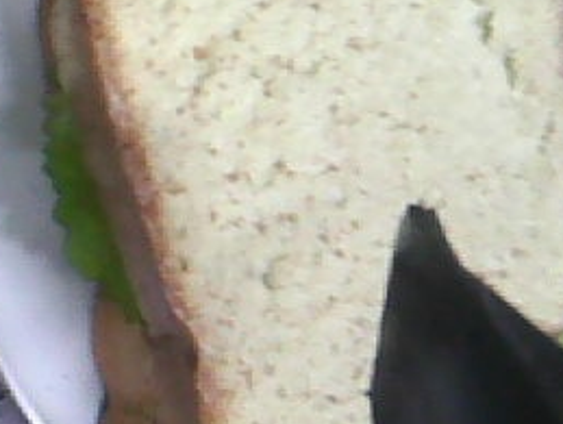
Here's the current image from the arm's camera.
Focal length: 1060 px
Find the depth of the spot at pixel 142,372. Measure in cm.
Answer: 20.3 cm
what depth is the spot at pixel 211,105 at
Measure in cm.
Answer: 17.9 cm
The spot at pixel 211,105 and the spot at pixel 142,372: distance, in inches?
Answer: 2.2 in
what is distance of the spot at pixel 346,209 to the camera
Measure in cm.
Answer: 19.9 cm
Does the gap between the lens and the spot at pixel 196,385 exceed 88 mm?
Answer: yep
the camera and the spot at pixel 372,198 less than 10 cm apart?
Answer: nope
